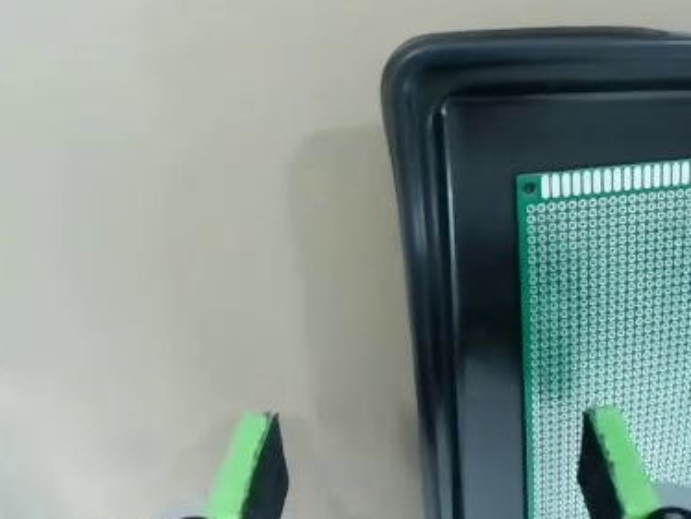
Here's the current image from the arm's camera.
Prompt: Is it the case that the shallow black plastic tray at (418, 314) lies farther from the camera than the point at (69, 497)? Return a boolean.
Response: False

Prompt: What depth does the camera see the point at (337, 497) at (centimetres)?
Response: 17.9 centimetres

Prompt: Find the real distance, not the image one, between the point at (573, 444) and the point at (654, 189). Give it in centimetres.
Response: 7.3 centimetres

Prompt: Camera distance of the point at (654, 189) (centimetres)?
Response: 14.4 centimetres

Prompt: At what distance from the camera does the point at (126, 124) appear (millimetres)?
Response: 145 millimetres

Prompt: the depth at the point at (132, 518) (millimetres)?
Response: 186 millimetres

